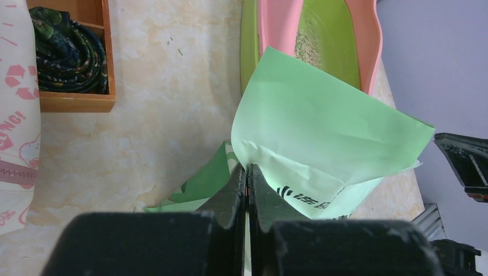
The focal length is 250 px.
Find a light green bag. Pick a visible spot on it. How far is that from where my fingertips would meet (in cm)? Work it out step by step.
Where the fingertips would meet: pixel (248, 170), depth: about 14.9 cm
Light green bag: pixel (323, 126), depth: about 12.6 cm
Ahead = object depth - fingertip depth = 12.6 - 14.9 = -2.3 cm
Right of the fingertips: about 3.8 cm
Down from the fingertips: about -2.5 cm
Total distance = sqrt(ahead^2 + right^2 + down^2) = sqrt((-2.3)^2 + 3.8^2 + (-2.5)^2) = 5.1 cm
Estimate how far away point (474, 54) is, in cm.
68.5
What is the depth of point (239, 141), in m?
0.131
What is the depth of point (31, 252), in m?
0.249
